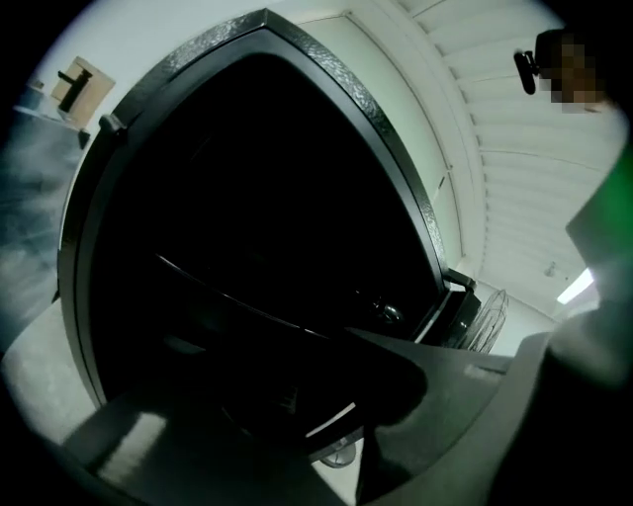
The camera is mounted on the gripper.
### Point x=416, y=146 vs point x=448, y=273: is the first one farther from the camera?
yes

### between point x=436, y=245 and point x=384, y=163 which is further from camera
point x=436, y=245

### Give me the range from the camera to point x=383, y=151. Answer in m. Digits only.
0.071

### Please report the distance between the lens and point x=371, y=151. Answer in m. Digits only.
0.069

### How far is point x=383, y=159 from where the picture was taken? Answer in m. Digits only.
0.072

